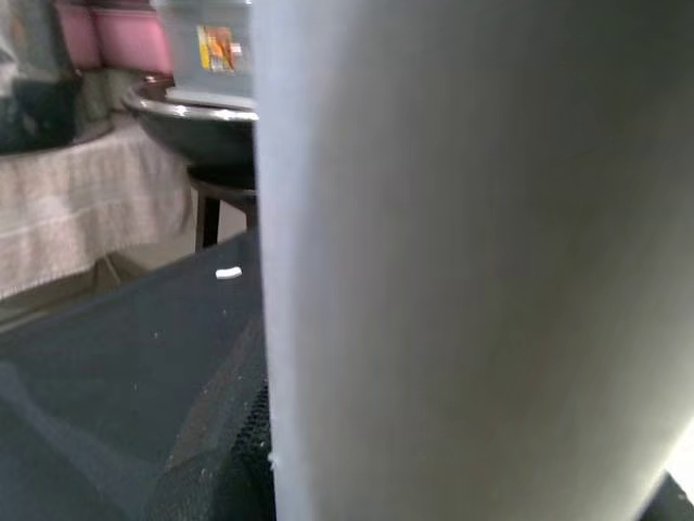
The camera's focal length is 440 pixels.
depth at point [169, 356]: 280 mm.
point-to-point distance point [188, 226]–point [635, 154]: 886 mm.
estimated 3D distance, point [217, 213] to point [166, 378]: 515 mm.
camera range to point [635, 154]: 42 mm.
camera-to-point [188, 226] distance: 858 mm.
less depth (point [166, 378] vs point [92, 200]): Point [166, 378].
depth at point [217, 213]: 742 mm.
